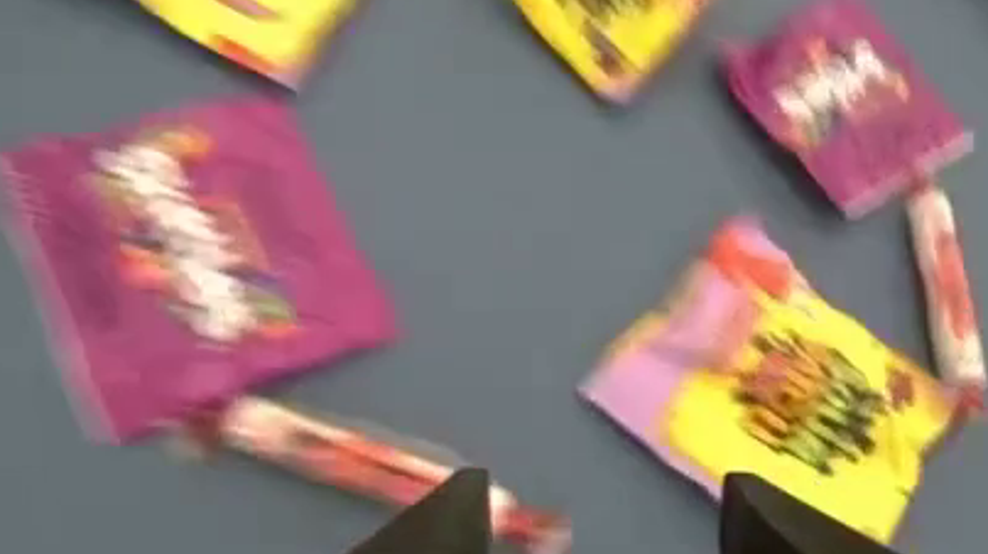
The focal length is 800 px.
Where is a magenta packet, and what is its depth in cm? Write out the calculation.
Position in the image: (197, 268)
Edges: (43, 304), (329, 196)
Span in pixels = √((329 - 43)² + (304 - 196)²) = 306 px
Physical span ≈ 7.2 cm
Distance from the camera = focal length · physical span / span in pixels = 800 · 7.2 / 306 = 18.8 cm
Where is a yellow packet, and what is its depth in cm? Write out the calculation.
Position in the image: (817, 415)
Edges: (729, 363), (913, 486)
Span in pixels = √((913 - 729)² + (486 - 363)²) = 221 px
Physical span ≈ 5.7 cm
Distance from the camera = focal length · physical span / span in pixels = 800 · 5.7 / 221 = 20.6 cm
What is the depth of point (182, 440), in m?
0.179
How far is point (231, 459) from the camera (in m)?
0.180
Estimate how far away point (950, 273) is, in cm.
24.0
